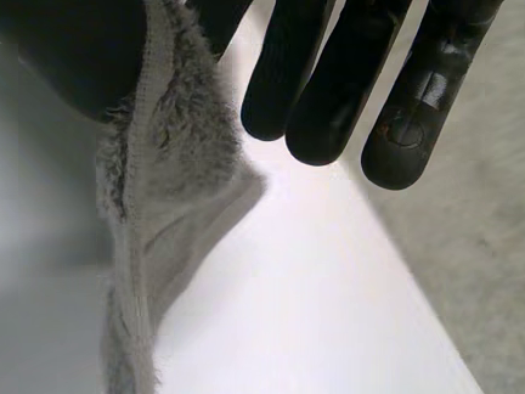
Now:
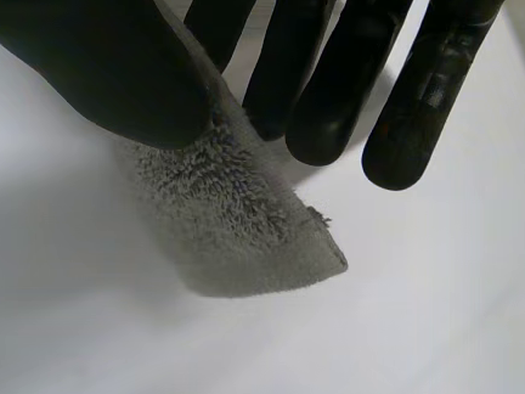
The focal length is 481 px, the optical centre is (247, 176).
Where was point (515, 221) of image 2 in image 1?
[402, 383]
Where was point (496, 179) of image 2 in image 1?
[376, 344]
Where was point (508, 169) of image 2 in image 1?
[384, 329]
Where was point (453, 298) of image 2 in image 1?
out of view
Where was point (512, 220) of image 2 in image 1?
[398, 383]
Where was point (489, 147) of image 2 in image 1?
[363, 312]
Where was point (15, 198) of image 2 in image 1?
out of view
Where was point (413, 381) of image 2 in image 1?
out of view
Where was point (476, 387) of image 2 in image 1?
out of view
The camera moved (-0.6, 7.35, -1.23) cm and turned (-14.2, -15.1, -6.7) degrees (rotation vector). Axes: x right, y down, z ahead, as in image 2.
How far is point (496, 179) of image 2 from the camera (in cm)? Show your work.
Same point in image 1: (376, 344)
Lens distortion: small
Without the rotation = (376, 344) rotated by (14.2, 15.1, 6.7) degrees = (498, 251)
Shift in y = 251 - 179 = 72 px
Pixels from centre = 251 - 176 = 75 px
Depth = (focal length * move down - pixels from centre * move ahead) / shift = (481 * 7.35 - 75 * (-1.23)) / 72 = (3535.35 - (-92.25)) / 72 = 3627.6 / 72 = 50.4 cm
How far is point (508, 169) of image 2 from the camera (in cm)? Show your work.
Same point in image 1: (384, 329)
Lens distortion: small
Without the rotation = (384, 329) rotated by (14.2, 15.1, 6.7) degrees = (510, 238)
Shift in y = 238 - 169 = 69 px
Pixels from centre = 238 - 176 = 62 px
Depth = (focal length * move down - pixels from centre * move ahead) / shift = (481 * 7.35 - 62 * (-1.23)) / 69 = (3535.35 - (-76.26)) / 69 = 3611.61 / 69 = 52.3 cm
